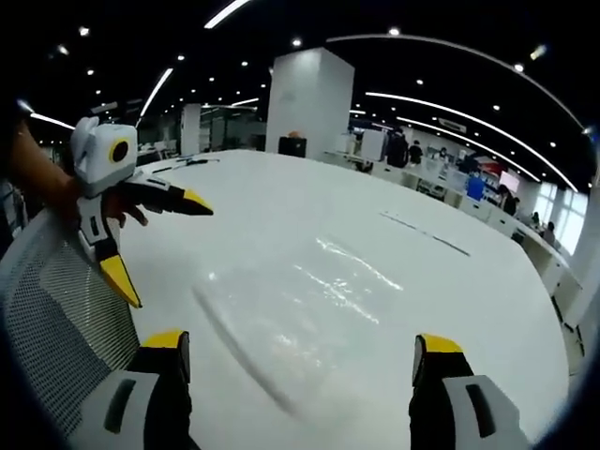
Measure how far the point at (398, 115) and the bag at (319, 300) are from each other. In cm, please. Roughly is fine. My estimate is 640 cm.
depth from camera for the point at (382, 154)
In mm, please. Approximately 2276 mm.
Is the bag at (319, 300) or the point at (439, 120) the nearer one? It looks like the bag at (319, 300) is nearer.
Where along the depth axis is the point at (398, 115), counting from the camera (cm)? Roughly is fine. The depth is 451 cm.
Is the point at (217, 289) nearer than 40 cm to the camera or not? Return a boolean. true
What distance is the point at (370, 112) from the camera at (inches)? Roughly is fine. It's about 188 in away.
